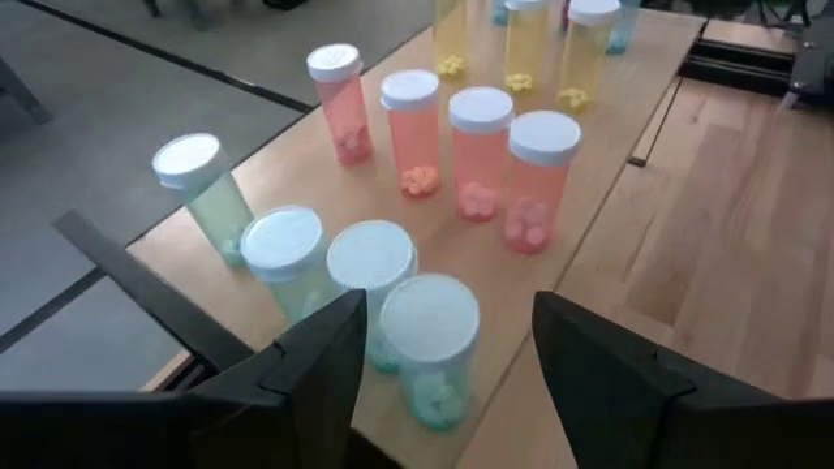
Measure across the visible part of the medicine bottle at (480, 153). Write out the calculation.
True size: about 6.3 cm
Opposite edges: (480, 86), (480, 220)
Size in pixels = 220 - 86 = 134 px
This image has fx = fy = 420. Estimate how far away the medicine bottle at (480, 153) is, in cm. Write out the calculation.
Distance = focal length * true size / size in pixels = 420 * 6.3 / 134 = 19.7 cm
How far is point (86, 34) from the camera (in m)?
2.925
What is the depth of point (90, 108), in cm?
227.0
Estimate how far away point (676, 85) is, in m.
0.526
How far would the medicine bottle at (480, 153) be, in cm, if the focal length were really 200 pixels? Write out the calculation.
Distance = focal length * true size / size in pixels = 200 * 6.3 / 134 = 9.4 cm
